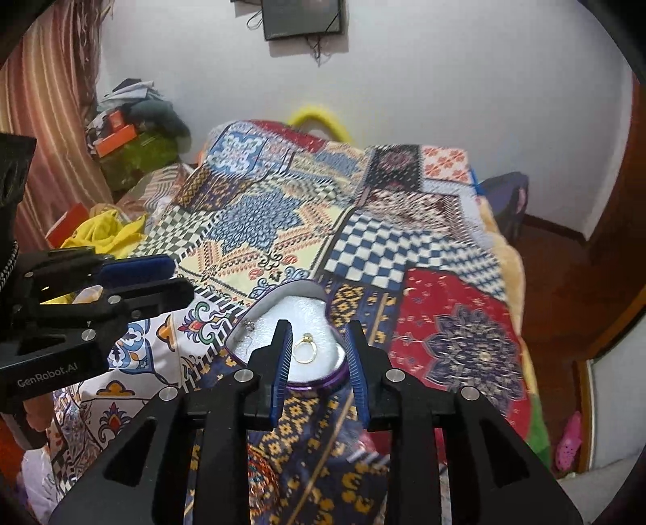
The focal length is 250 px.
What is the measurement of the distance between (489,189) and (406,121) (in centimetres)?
55.8

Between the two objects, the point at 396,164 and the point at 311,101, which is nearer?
the point at 396,164

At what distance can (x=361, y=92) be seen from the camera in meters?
1.02

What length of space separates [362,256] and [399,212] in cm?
23.5

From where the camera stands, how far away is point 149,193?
2.953 ft

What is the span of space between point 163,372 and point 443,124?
141.7cm

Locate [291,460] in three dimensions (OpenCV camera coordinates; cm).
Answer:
(-1.7, 14.0, 14.1)

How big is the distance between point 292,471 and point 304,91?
56.62 inches

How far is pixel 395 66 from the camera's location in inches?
34.18

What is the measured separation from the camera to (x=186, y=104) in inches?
48.62

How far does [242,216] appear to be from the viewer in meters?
0.34

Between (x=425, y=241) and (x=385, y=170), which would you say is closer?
(x=425, y=241)

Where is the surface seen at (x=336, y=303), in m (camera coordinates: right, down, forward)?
(0.021, 0.036, 0.244)

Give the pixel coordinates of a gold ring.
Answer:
(305, 350)

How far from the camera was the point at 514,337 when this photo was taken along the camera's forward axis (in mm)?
200

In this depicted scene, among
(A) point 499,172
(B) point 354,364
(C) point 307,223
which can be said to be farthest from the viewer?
(A) point 499,172

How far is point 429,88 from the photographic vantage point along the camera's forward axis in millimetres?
894

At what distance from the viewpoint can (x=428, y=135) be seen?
1.08m
